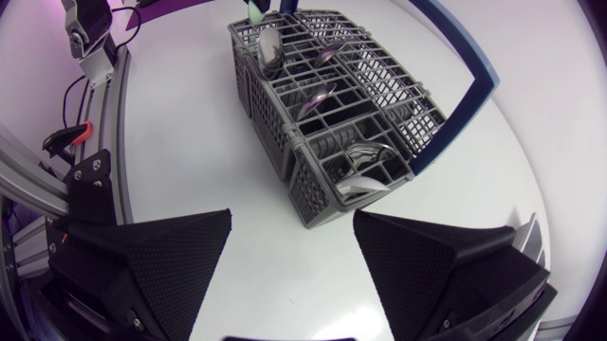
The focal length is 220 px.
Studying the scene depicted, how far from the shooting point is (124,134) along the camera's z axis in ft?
0.821

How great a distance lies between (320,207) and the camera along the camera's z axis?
6.32 inches

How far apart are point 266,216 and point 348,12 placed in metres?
0.559

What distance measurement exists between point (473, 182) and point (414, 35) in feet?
1.514

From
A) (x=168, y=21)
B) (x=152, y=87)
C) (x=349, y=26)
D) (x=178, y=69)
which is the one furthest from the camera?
(x=168, y=21)

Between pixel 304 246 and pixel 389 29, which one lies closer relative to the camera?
pixel 304 246

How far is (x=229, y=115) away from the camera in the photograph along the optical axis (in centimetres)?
28.3

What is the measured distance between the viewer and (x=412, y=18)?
0.565 metres

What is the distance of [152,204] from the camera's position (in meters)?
0.216

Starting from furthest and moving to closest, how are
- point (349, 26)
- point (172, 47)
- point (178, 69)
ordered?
point (172, 47) > point (178, 69) > point (349, 26)

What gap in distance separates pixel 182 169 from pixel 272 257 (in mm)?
150

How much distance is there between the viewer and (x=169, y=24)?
1.272 ft

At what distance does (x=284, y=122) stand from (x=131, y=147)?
0.246 metres

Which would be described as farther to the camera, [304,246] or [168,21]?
[168,21]

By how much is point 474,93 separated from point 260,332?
267 mm

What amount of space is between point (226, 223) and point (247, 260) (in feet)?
0.439

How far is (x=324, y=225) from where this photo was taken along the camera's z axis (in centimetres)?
23.3

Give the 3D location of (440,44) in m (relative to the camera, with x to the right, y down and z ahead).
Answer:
(0.472, -0.372, 0.506)

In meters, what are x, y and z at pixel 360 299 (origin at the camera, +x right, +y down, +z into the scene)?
(0.075, 0.158, 0.198)

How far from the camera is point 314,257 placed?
8.52 inches

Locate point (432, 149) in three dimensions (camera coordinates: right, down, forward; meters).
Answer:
(0.086, -0.007, 0.116)

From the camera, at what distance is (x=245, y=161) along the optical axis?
0.256 metres

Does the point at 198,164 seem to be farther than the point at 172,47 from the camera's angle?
No
